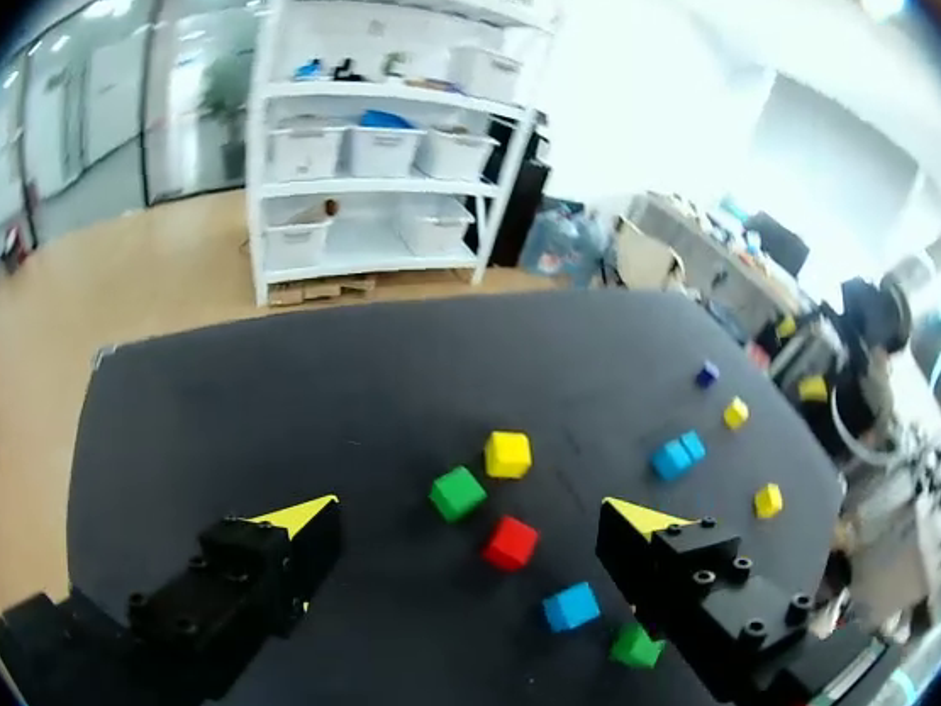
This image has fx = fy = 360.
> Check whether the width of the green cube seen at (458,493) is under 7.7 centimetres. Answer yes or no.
Yes
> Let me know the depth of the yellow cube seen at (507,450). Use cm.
30.6
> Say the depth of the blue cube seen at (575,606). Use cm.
21.7
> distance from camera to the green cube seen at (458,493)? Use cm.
26.6
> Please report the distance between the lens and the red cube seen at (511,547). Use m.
0.244
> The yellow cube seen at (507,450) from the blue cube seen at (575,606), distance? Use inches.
5.8
